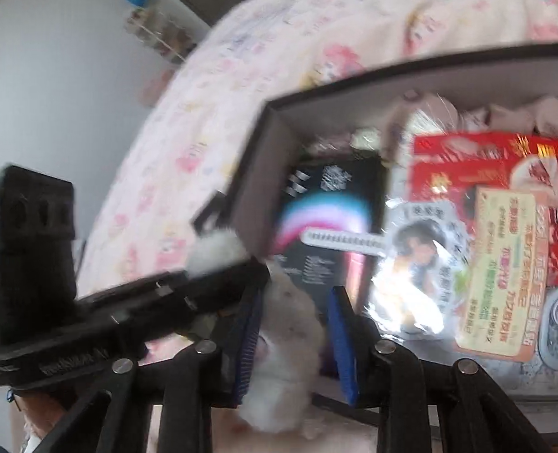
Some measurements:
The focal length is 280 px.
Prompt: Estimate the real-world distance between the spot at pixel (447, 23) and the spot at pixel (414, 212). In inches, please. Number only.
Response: 10.6

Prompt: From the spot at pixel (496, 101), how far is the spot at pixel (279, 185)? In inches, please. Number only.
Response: 8.9

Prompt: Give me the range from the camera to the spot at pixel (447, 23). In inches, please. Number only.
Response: 9.0

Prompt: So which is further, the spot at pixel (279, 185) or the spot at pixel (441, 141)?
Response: spot at pixel (279, 185)

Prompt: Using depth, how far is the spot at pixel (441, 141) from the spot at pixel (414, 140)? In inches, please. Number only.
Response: 0.9

